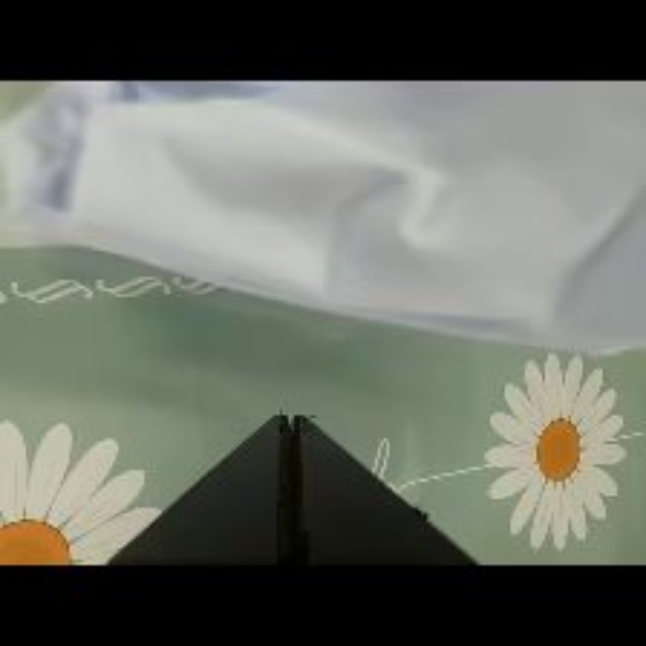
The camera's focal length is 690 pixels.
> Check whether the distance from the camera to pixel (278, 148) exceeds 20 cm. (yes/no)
Yes.
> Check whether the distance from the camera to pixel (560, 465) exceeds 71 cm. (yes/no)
No.
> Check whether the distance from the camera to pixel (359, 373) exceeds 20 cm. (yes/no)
Yes.
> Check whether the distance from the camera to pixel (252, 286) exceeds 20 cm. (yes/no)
Yes.
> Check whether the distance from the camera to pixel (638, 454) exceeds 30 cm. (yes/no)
Yes.
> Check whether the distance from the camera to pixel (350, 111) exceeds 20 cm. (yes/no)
Yes.
